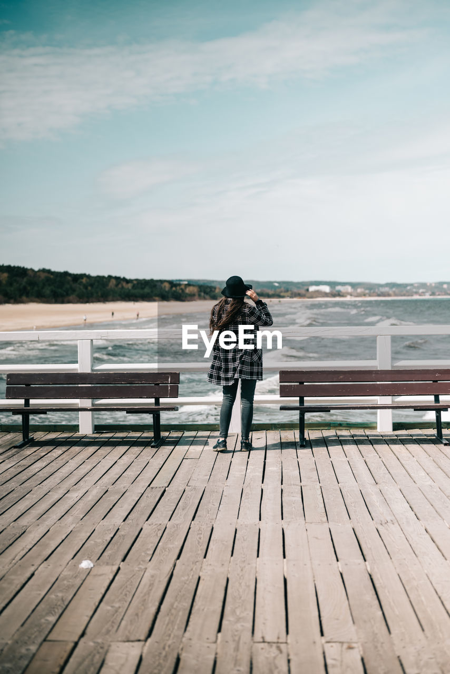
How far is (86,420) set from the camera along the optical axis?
5906 millimetres

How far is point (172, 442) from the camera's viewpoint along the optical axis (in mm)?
5586

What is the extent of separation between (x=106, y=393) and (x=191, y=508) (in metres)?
2.09

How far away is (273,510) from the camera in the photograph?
367cm

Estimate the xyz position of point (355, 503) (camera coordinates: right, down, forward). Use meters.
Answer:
(0.87, 1.11, 3.77)

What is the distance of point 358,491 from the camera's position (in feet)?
13.2

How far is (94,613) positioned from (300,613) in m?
0.87

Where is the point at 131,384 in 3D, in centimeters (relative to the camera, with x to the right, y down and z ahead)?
(-90, 46, 549)

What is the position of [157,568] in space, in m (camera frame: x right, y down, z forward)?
(-0.34, 1.16, 2.84)

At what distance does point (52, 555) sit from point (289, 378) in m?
2.92

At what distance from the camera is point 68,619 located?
237 centimetres

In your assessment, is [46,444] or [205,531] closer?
[205,531]

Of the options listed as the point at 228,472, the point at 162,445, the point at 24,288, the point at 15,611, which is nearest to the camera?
the point at 15,611

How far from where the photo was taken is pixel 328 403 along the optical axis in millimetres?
5801

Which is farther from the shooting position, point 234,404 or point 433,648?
point 234,404

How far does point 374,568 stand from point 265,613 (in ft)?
2.28

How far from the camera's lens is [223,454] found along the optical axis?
513 cm

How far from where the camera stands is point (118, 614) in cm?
240

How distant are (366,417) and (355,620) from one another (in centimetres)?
1453

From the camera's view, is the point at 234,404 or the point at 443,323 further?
the point at 443,323

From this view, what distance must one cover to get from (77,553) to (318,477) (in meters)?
2.02

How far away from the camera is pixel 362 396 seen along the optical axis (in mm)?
5414

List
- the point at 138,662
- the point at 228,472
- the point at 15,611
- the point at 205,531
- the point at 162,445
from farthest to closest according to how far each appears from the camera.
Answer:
the point at 162,445 > the point at 228,472 > the point at 205,531 > the point at 15,611 > the point at 138,662
